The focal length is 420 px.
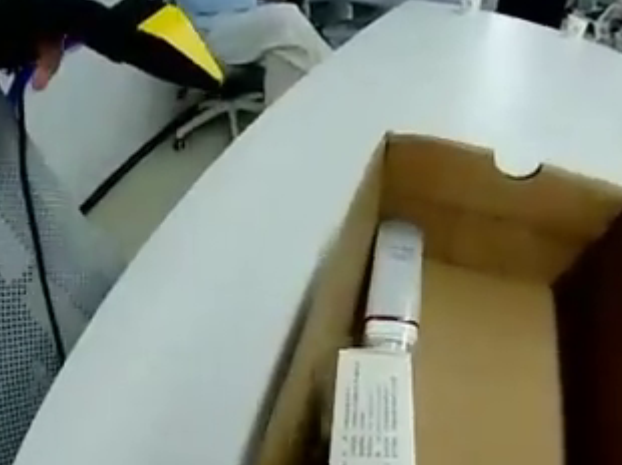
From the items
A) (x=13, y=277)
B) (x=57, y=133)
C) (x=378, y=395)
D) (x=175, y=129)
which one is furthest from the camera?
(x=175, y=129)

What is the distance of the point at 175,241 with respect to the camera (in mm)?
303

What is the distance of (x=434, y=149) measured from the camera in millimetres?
227

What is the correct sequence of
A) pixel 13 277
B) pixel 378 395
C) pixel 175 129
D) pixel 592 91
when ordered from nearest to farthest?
pixel 378 395 → pixel 13 277 → pixel 592 91 → pixel 175 129

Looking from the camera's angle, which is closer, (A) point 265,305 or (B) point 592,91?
(A) point 265,305

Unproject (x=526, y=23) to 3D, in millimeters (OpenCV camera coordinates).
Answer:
(657, -733, 1149)

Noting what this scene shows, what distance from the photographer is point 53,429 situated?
0.19 metres

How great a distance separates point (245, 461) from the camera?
17.7cm

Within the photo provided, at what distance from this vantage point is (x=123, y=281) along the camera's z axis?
0.27 m

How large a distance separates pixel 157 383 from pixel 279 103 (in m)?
0.36

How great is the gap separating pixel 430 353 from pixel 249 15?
1651mm

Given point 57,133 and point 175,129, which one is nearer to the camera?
point 57,133

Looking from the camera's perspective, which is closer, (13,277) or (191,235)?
(13,277)

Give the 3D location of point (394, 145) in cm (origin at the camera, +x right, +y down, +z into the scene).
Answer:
(4.5, -5.0, 23.2)

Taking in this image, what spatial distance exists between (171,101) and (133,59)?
2.13 m

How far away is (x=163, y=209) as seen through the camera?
169.7cm

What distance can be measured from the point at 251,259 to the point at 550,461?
21.9 centimetres

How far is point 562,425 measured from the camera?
0.17 metres

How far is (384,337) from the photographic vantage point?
0.20m

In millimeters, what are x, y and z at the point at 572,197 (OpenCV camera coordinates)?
(151, -27, 216)

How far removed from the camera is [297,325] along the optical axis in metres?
0.24

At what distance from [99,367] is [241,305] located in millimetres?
96

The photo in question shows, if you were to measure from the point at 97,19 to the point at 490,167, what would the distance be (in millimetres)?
216
